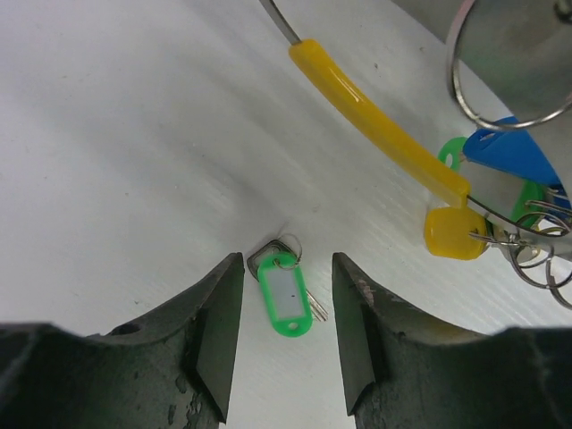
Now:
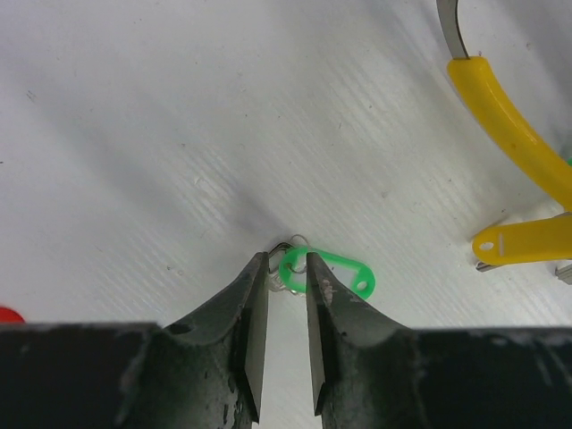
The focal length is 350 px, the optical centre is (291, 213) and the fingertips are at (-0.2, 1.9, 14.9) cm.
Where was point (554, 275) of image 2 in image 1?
[509, 261]
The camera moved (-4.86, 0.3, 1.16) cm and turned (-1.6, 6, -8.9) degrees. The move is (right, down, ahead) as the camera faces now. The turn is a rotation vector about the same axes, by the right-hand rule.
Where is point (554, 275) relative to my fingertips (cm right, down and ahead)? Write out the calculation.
Same point in image 1: (509, 261)
Lens distortion: small
With the camera's turn undone = (509, 261) rotated by (1.6, -6, 8.9) degrees = (452, 277)
Disparity in x = 452 - 554 = -102 px
Pixels from centre = 452 - 291 = 161 px
Depth = (focal length * move right - pixels from centre * move ahead) / disparity = (350 * (-4.86) - 161 * 1.16) / (-102) = (-1701 - 186.76) / (-102) = -1887.76 / (-102) = 18.5 cm
Right of the camera ≈ 14.1 cm
Down from the camera ≈ 3.3 cm
Offset = (right, down, depth) - fingertips = (14.1, 3.3, 18.5) - (-0.2, 1.9, 14.9) = (14.3, 1.4, 3.6) cm
Between the fingers? no
